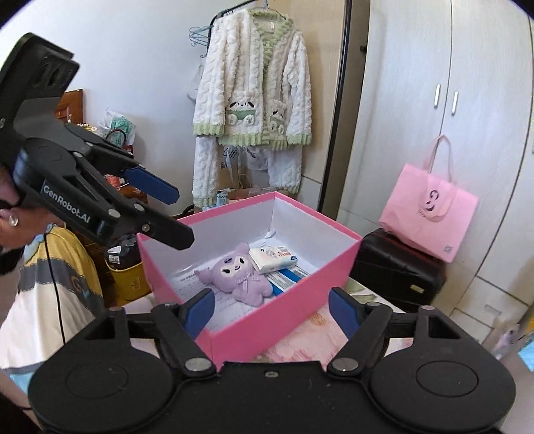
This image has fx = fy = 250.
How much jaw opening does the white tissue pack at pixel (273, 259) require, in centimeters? 4.8
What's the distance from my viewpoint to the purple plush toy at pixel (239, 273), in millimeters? 393
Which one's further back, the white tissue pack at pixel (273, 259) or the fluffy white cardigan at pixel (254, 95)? fluffy white cardigan
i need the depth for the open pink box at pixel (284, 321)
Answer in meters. 0.310
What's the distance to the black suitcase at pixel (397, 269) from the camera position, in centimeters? 79.4
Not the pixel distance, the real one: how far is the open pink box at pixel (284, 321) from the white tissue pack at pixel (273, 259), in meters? 0.128
